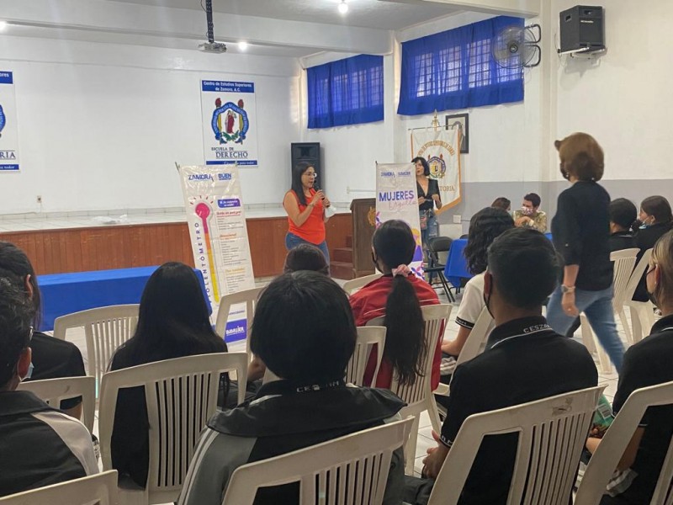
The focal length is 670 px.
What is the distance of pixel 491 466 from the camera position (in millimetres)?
1496

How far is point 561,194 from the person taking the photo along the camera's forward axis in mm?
3320

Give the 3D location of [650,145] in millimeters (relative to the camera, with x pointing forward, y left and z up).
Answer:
(6484, -3036, 1037)

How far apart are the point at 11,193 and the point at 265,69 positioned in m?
4.57

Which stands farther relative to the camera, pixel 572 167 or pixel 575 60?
pixel 575 60

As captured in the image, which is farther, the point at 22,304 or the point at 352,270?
the point at 352,270

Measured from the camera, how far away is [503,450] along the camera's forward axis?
58.5 inches

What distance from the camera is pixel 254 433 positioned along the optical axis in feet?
3.86

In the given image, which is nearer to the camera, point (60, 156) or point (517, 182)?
point (517, 182)

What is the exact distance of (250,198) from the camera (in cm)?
1157

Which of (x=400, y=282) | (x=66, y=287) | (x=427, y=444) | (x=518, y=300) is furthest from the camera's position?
(x=66, y=287)

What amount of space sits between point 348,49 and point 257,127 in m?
2.89

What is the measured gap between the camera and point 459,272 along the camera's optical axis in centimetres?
629

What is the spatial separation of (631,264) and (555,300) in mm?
1190

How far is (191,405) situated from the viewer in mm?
2004

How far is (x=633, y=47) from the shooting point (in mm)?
6520

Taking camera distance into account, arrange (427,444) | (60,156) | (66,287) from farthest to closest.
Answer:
1. (60,156)
2. (66,287)
3. (427,444)

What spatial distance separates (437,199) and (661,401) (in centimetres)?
564

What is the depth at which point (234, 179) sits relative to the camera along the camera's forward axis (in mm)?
5273

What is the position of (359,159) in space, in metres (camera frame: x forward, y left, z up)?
(10.83, -0.37, 1.50)

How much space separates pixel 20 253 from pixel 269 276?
686 centimetres

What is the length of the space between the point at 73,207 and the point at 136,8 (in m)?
3.52

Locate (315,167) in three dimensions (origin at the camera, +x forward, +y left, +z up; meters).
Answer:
(11.57, 0.36, 1.46)
